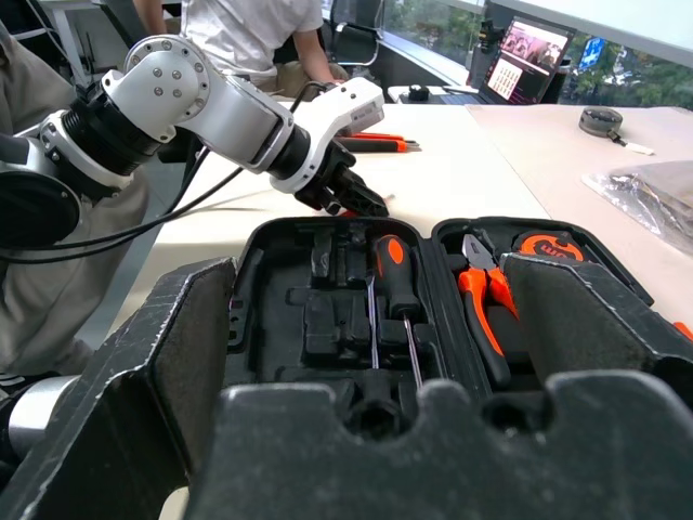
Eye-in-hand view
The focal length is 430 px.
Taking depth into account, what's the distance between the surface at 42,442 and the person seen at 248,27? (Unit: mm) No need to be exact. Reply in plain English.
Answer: I get 1147 millimeters.
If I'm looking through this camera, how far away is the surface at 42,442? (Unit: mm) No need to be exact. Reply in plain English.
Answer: That's 53 millimeters.
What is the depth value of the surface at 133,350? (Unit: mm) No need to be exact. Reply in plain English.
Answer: Roughly 59 millimeters.
